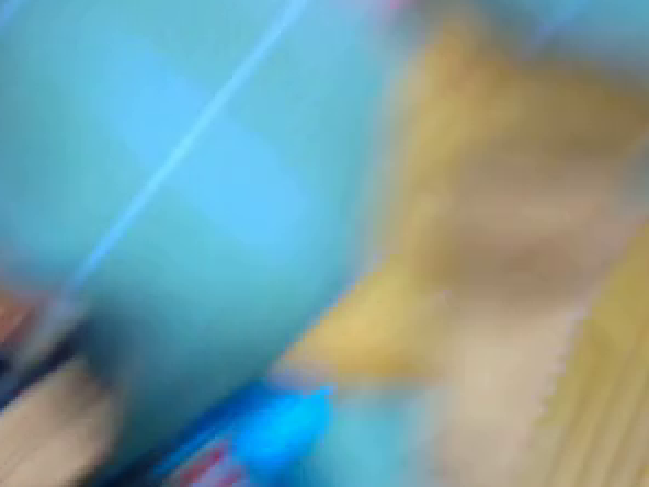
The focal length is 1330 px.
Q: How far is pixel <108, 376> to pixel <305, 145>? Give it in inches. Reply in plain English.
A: The real-world distance between pixel <108, 376> and pixel <305, 145> is approximately 2.8 in.
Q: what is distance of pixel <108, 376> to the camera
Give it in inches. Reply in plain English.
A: The distance between the lens and pixel <108, 376> is 11.7 in.
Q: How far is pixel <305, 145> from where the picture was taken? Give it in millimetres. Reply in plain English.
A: From the lens, pixel <305, 145> is about 315 mm away.
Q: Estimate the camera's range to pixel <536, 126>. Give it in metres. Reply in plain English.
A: The camera sees pixel <536, 126> at a depth of 0.307 m.
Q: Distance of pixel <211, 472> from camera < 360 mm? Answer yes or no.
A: Yes
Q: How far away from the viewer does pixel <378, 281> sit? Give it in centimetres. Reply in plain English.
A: The camera is separated from pixel <378, 281> by 29.1 cm.
